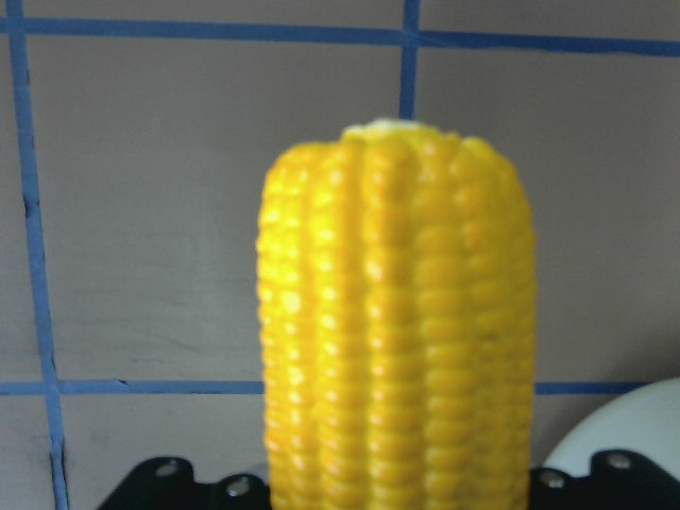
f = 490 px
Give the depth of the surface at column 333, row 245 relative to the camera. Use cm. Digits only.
8.7

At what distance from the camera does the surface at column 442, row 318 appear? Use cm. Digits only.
8.7

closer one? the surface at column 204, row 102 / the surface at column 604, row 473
surface at column 604, row 473

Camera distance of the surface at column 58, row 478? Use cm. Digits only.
35.1

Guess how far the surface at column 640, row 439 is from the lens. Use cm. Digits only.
31.0

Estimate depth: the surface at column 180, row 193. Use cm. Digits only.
31.3

